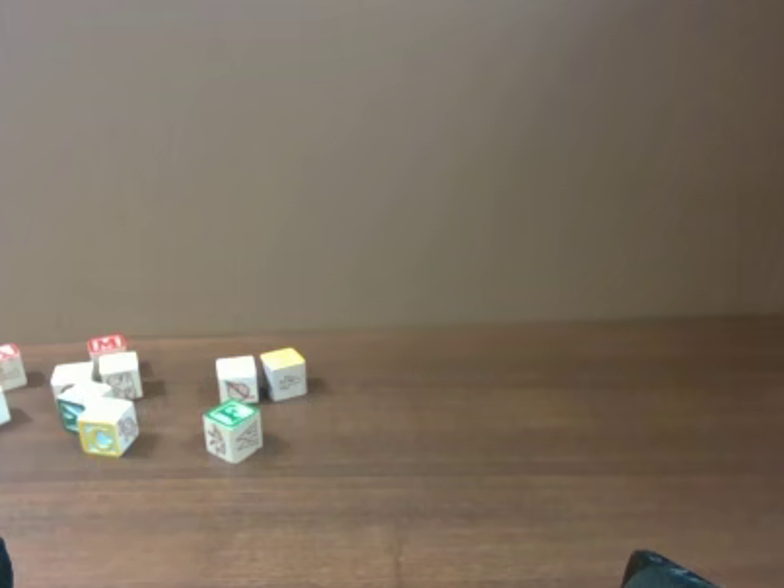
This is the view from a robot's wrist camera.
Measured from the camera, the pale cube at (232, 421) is 17in away.
